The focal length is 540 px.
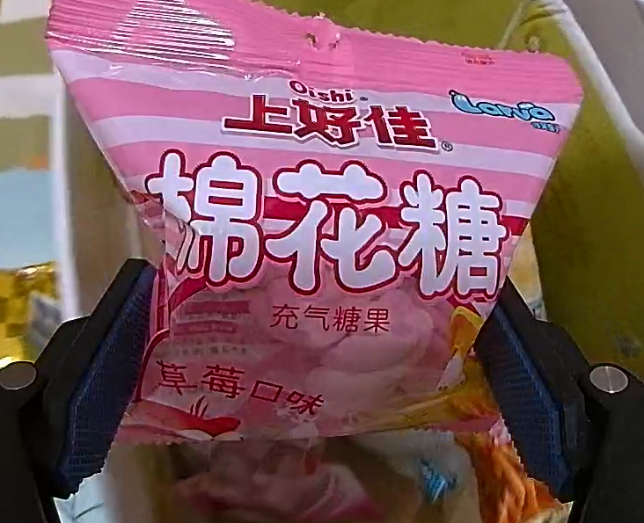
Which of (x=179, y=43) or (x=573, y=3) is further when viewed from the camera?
(x=573, y=3)

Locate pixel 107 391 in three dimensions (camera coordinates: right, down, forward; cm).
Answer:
(-3.5, 2.3, 8.3)

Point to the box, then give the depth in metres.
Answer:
[596,228], 0.265 metres

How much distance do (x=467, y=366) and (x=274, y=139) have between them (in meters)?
0.057

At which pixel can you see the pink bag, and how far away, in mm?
(315,199), 84 mm

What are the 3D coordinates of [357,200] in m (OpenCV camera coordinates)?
(0.006, -0.010, 0.085)

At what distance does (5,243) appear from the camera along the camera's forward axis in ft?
0.868

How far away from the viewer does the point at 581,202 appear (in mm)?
269

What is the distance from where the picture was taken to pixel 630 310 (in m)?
0.253

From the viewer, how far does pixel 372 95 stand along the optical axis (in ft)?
0.301

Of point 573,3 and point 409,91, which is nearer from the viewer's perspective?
point 409,91

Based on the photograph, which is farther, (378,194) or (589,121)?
(589,121)

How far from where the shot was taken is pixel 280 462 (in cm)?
22.7

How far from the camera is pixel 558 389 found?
78 mm

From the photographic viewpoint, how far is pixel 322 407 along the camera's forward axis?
3.88 inches

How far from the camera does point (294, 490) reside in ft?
0.731

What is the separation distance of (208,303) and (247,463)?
16.2cm

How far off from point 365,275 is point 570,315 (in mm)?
252

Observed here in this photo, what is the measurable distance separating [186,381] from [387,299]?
0.125 ft
